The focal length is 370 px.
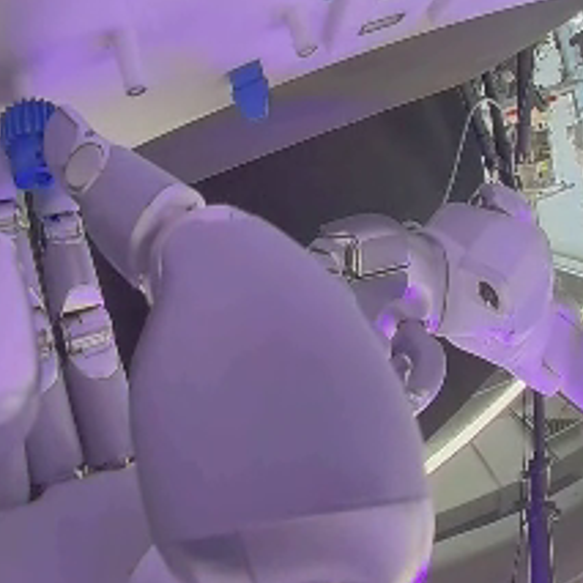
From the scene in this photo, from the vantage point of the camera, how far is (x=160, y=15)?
10.7cm

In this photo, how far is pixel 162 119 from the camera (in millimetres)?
223

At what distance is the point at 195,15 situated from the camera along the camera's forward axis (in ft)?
0.387

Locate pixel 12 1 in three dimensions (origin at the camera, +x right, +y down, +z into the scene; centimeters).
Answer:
(-6.7, -6.1, 6.2)

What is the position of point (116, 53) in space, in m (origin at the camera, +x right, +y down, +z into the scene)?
(-0.059, -0.069, 0.110)

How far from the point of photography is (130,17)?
100mm

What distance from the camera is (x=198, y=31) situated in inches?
5.20

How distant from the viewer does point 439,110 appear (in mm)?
701

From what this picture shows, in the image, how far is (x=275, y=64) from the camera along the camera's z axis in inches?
8.22

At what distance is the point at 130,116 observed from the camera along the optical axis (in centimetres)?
18.9

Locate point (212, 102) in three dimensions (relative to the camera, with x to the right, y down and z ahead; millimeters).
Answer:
(-49, -102, 232)

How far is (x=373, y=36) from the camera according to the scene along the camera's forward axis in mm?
201
